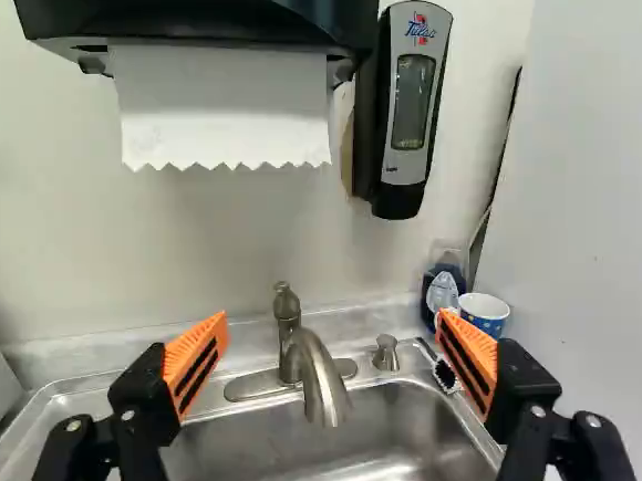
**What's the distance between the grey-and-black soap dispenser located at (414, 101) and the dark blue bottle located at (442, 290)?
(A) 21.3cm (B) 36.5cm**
(B) 36.5cm

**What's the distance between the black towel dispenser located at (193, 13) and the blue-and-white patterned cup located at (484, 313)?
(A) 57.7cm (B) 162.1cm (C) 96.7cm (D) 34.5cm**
(A) 57.7cm

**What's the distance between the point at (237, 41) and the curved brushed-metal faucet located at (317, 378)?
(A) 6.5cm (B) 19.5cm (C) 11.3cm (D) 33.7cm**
(D) 33.7cm

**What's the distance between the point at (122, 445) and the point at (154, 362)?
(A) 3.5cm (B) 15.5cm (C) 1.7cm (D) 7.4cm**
(A) 3.5cm

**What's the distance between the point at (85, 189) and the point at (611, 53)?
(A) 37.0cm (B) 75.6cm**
(B) 75.6cm

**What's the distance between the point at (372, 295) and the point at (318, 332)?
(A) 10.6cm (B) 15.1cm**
(B) 15.1cm

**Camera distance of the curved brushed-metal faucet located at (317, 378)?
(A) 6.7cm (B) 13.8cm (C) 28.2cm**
(C) 28.2cm

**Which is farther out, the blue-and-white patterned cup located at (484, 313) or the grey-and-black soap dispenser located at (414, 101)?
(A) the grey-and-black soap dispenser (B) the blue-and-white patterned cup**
(B) the blue-and-white patterned cup

